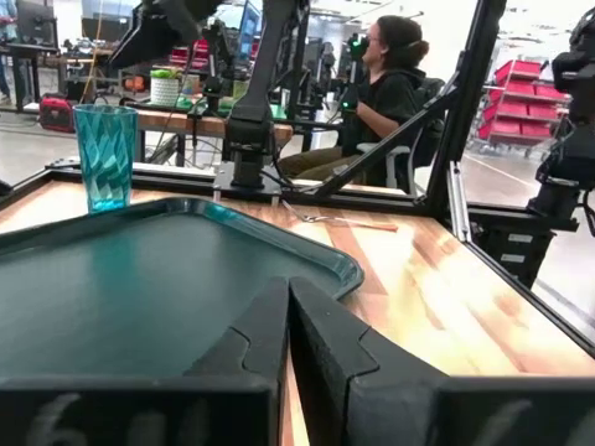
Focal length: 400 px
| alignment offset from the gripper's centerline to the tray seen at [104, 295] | 166 millimetres to the left, 153 millimetres down. |
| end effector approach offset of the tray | 267 millimetres. |
